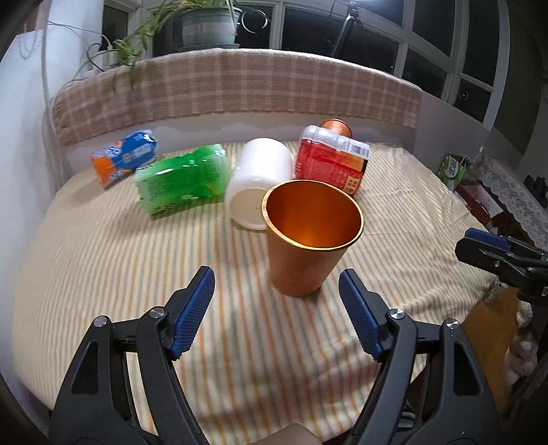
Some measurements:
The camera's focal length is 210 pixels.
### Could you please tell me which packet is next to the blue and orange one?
The green packet

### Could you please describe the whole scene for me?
A striped cloth covers a rounded surface, with an orange-brown cup-like object near the middle and black gripper fingers reaching in from the bottom. Behind the cup are several items, including a blue and orange packet, a green packet, a white rounded object and a red packet. A checked, cloth-covered ledge runs along the back, with dark windows beyond it.

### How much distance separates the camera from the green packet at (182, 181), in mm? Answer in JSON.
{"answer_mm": 224}

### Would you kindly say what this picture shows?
It shows a robotic or hand-held gripper in front of a cup-like object and several packets on a striped cloth, with windows in the background.

